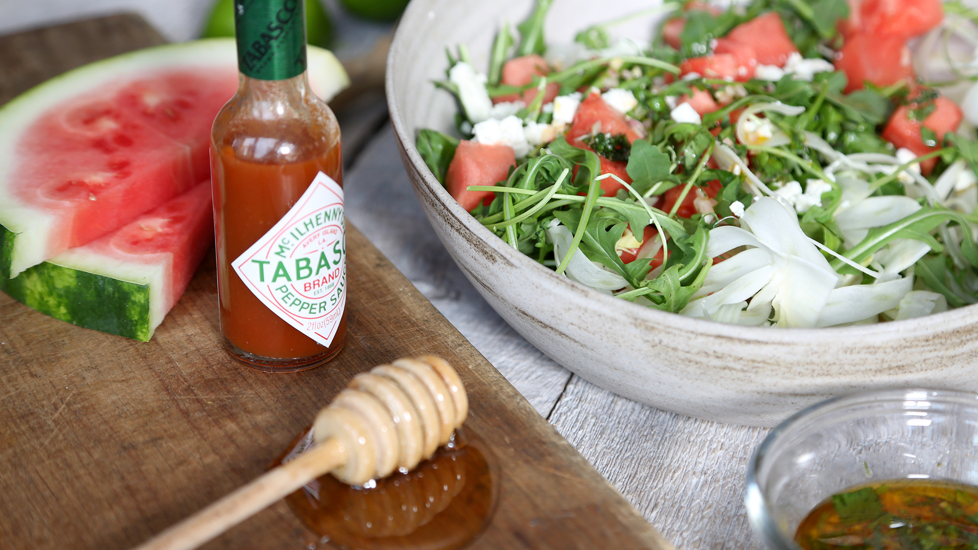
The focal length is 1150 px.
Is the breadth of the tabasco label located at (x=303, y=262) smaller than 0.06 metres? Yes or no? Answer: Yes
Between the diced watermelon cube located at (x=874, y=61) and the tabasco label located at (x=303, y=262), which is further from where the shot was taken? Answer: The diced watermelon cube, I'd say.
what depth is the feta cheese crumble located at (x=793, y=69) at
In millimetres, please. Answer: Maybe 417 millimetres.
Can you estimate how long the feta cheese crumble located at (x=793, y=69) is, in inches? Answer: It comes to about 1.1 inches.
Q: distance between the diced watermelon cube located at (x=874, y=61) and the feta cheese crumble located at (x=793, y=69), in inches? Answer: Just about 1.2 inches.
